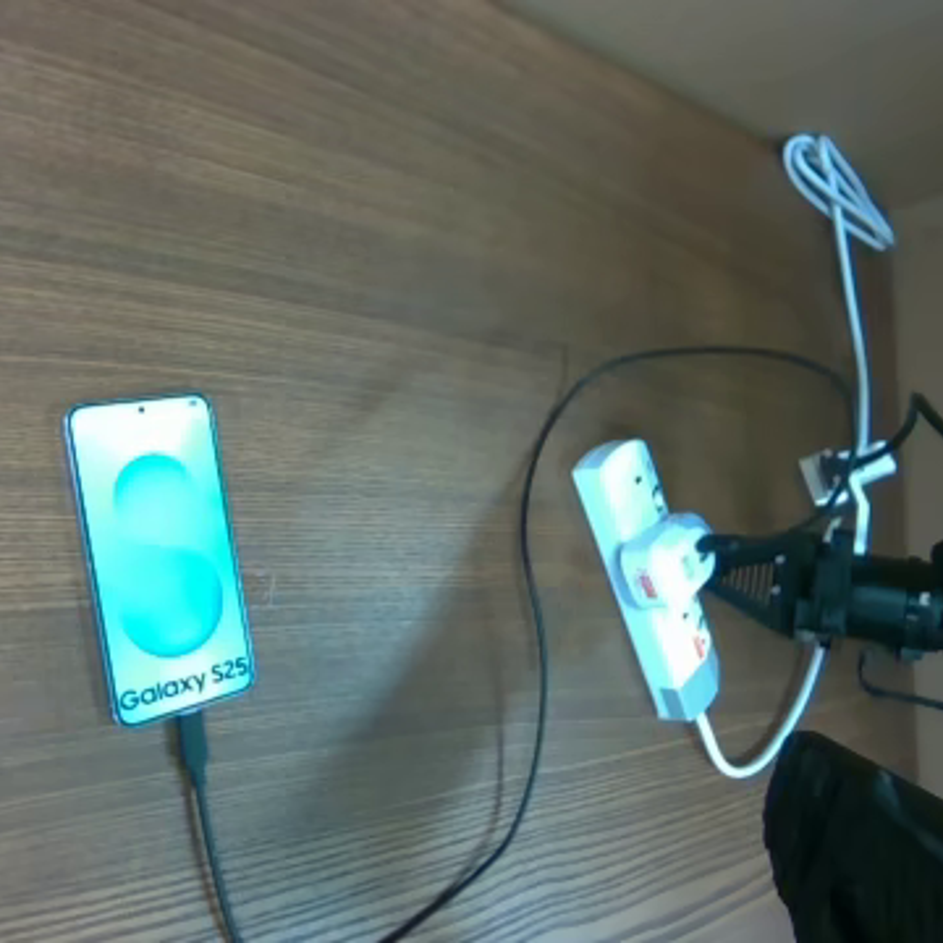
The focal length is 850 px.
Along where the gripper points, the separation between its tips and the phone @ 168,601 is 9.9in.
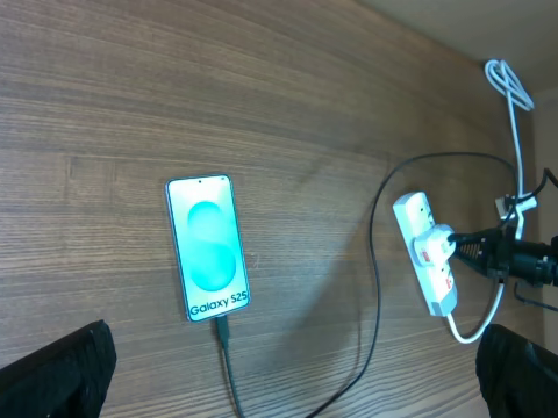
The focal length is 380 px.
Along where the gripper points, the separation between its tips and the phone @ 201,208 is 10.8in.
